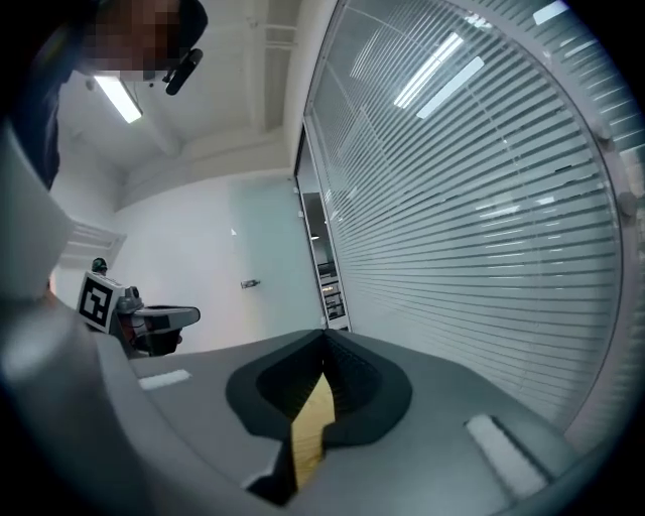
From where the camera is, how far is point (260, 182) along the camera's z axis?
5.805 ft

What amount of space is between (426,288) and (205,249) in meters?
2.126

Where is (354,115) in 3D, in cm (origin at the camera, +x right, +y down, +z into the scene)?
(13.0, -61.4, 52.0)

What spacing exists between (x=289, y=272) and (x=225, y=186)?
1398 millimetres

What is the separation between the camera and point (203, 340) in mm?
1497

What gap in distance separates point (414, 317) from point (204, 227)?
2198 mm

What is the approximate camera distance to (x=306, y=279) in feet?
6.078

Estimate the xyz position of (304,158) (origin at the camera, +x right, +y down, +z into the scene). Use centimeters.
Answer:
(-22.7, -111.0, 156.7)

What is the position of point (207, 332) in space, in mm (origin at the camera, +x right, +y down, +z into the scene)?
(-1487, 973, 1520)

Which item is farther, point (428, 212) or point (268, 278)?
point (268, 278)

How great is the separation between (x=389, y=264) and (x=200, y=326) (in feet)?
7.317

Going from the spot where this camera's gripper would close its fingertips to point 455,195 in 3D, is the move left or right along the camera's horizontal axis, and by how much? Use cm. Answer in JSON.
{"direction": "right", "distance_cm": 30.8}

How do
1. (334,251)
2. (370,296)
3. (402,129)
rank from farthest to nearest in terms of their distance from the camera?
(334,251)
(370,296)
(402,129)

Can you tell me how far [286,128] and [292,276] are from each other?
2040 millimetres

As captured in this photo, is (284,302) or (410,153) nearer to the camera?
(410,153)

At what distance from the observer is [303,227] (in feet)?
6.150

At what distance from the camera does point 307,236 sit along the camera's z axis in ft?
6.181

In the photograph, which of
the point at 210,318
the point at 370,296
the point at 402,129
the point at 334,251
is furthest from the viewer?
the point at 210,318

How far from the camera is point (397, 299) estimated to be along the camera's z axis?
20.94 inches

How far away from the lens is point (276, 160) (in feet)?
6.493

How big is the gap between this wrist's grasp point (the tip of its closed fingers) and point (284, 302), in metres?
1.808

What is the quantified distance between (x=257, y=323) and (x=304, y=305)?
2.047 feet

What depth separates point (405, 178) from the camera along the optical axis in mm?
400

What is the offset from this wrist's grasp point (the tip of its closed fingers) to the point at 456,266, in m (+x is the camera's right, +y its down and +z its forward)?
(0.330, -0.025, 0.199)

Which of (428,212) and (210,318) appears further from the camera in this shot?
(210,318)

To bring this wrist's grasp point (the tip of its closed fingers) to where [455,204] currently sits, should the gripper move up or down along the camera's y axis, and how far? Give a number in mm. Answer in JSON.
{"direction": "up", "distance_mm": 172}

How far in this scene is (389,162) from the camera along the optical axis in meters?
0.440
